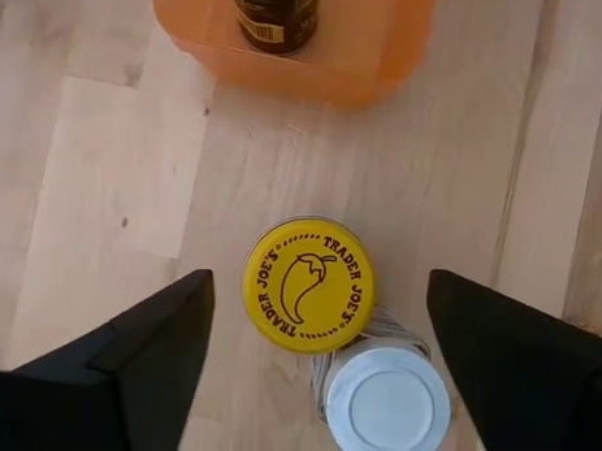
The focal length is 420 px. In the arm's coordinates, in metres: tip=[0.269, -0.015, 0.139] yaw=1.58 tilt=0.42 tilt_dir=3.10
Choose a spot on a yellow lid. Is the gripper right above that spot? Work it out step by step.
Yellow lid: at (307, 280)
Where the gripper would land: (307, 282)
Offset right in the picture ≈ 0.000 m
Offset up in the picture ≈ 0.001 m
Picture right, in the arm's axes = (cos(yaw), sin(yaw)) = (cos(1.58), sin(1.58)) = (-0.009, 1.000)
Picture up, in the arm's axes = (-sin(yaw), cos(yaw)) = (-1.000, -0.009)
Move = offset right × picture right + offset up × picture up = 0.000 × (-0.009, 1.000) + 0.001 × (-1.000, -0.009) = (-0.001, 0.000) m
New position = tip + move = (0.269, -0.015) + (-0.001, 0.000) = (0.268, -0.015) m
Length of the move = √((-0.001)² + 0.000²) = 0.001 m
Lined up (within 0.02 m)? 0.001 < 0.02, so yes
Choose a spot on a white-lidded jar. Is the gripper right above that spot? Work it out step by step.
White-lidded jar: at (385, 391)
Where the gripper would land: (307, 282)
Offset right in the picture ≈ 0.028 m
Offset up in the picture ≈ -0.038 m
Picture right, in the arm's axes = (cos(yaw), sin(yaw)) = (cos(1.58), sin(1.58)) = (-0.009, 1.000)
Picture up, in the arm's axes = (-sin(yaw), cos(yaw)) = (-1.000, -0.009)
Move = offset right × picture right + offset up × picture up = 0.028 × (-0.009, 1.000) + (-0.038) × (-1.000, -0.009) = (0.038, 0.028) m
New position = tip + move = (0.269, -0.015) + (0.038, 0.028) = (0.307, 0.013) m
Length of the move = √(0.038² + 0.028²) = 0.047 m
Lined up (within 0.02 m)? 0.047 ≥ 0.02, so no
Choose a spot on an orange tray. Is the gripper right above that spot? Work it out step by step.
Orange tray: at (359, 59)
Where the gripper would land: (307, 282)
Offset right in the picture ≈ 0.041 m
Offset up in the picture ≈ 0.128 m
Picture right, in the arm's axes = (cos(yaw), sin(yaw)) = (cos(1.58), sin(1.58)) = (-0.009, 1.000)
Picture up, in the arm's axes = (-sin(yaw), cos(yaw)) = (-1.000, -0.009)
Move = offset right × picture right + offset up × picture up = 0.041 × (-0.009, 1.000) + 0.128 × (-1.000, -0.009) = (-0.128, 0.040) m
New position = tip + move = (0.269, -0.015) + (-0.128, 0.040) = (0.141, 0.025) m
Length of the move = √((-0.128)² + 0.040²) = 0.134 m
Lined up (within 0.02 m)? 0.134 ≥ 0.02, so no
